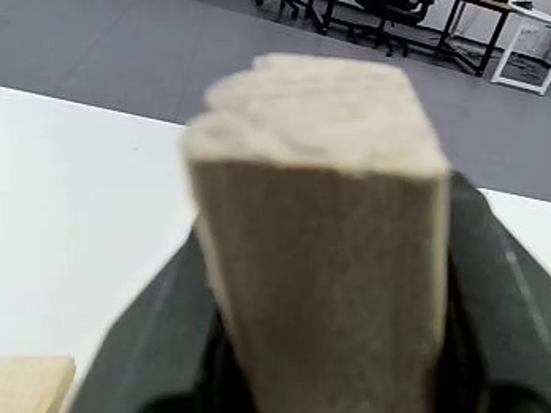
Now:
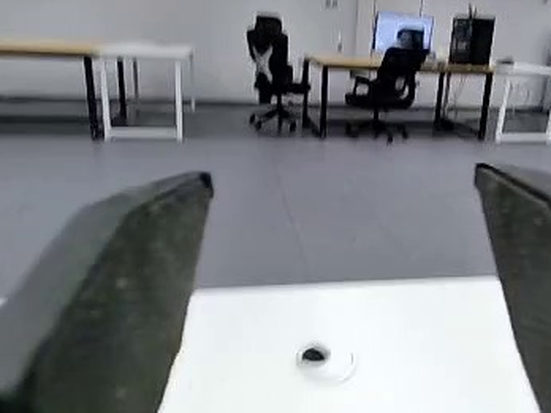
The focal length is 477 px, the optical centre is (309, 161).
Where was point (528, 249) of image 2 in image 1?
on the gripper
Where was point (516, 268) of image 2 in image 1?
on the gripper
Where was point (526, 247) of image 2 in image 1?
on the gripper
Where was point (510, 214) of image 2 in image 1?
on the gripper
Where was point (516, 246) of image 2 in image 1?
on the gripper
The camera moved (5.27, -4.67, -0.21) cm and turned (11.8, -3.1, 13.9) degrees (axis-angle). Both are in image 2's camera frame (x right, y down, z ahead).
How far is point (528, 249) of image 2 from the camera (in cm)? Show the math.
Match in image 1: it moves with the camera, so can't triangulate
Depth by eye ≈ 7.7 cm
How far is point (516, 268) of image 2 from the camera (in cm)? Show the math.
Match in image 1: it moves with the camera, so can't triangulate
Depth by eye ≈ 8.1 cm
